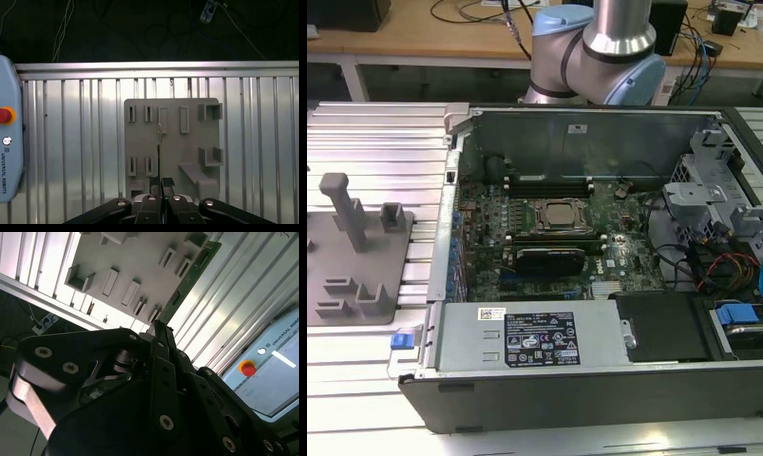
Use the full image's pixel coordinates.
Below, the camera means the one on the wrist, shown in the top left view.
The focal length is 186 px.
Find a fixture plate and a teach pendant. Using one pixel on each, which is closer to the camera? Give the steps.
Fixture plate: pixel (187, 140), depth ~ 40.3 cm
Teach pendant: pixel (9, 149), depth ~ 36.3 cm
Depths: 36.3 < 40.3
Closer: teach pendant
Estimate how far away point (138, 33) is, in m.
1.231
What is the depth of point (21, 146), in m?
0.368
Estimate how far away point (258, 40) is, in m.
1.272
